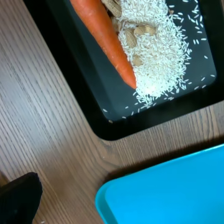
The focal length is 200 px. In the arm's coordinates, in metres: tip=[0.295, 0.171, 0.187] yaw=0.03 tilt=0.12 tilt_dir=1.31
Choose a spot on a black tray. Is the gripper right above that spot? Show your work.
Black tray: pixel (106, 127)
Going straight down, the gripper lands at: (132, 89)
Offset right in the picture: about -0.037 m
Offset up in the picture: about -0.052 m
Picture right, in the arm's axes = (cos(yaw), sin(yaw)) = (cos(0.03), sin(0.03)) = (1.000, 0.030)
Picture up, in the arm's axes = (-sin(yaw), cos(yaw)) = (-0.030, 1.000)
Move = offset right * picture right + offset up * picture up = -0.037 * (1.000, 0.030) + (-0.052) * (-0.030, 1.000) = (-0.035, -0.053) m
Goal = tip + move = (0.295, 0.171) + (-0.035, -0.053) = (0.260, 0.118) m
Distance to move = sqrt((-0.035)^2 + (-0.053)^2) = 0.064 m
Lined up (within 0.02 m)? 0.064 >= 0.02, so no
